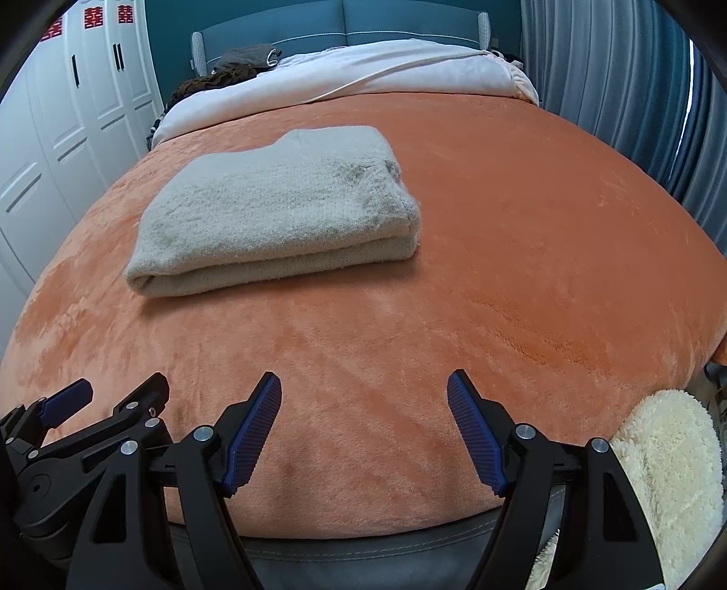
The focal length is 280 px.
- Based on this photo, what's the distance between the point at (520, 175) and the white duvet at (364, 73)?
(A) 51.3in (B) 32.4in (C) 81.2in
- B
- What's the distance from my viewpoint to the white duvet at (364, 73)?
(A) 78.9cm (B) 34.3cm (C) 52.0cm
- A
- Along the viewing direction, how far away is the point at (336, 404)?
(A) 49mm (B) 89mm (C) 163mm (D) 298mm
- C
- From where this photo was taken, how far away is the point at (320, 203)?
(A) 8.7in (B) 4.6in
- A
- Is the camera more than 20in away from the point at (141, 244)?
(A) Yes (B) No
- B
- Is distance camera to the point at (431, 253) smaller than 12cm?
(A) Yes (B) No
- B
